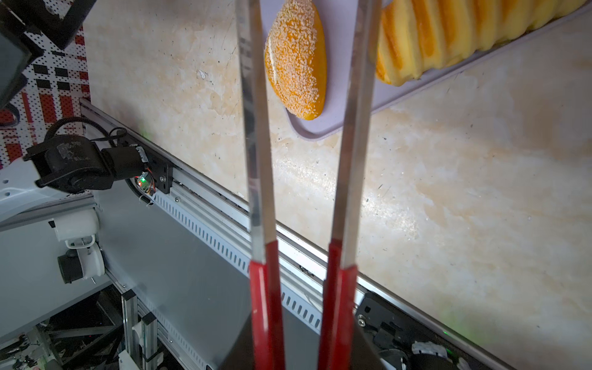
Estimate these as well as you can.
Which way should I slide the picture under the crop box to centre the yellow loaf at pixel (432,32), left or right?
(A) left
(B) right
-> A
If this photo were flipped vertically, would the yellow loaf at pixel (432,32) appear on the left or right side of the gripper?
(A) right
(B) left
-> A
